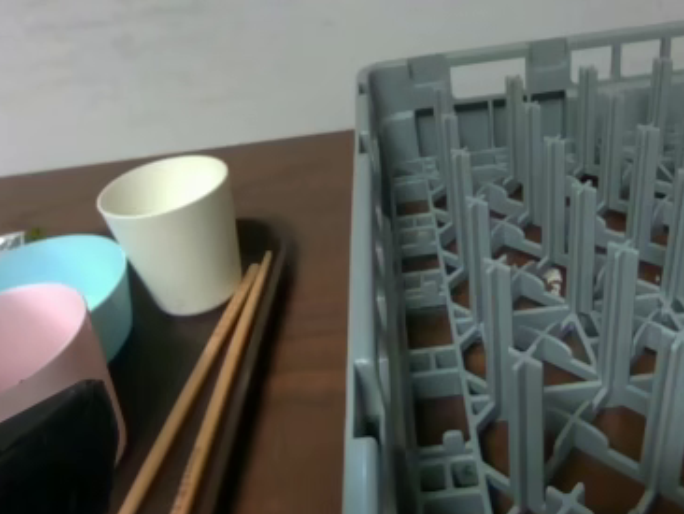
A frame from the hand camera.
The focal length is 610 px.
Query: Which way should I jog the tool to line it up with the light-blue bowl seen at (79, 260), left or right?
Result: Aligning the TCP with the light-blue bowl seen at (79, 260) requires a shift to the left.
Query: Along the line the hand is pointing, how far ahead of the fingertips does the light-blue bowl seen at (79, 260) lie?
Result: Ignoring sideways offset, the light-blue bowl seen at (79, 260) is ahead of the fingertips along the gripper's axis by 26.5 centimeters.
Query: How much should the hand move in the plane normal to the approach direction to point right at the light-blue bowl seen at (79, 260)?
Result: In the gripper's own frame, pointing the fingers straight at the light-blue bowl seen at (79, 260) calls for a shift of 20.7 centimeters to the left and 11.9 centimeters down.
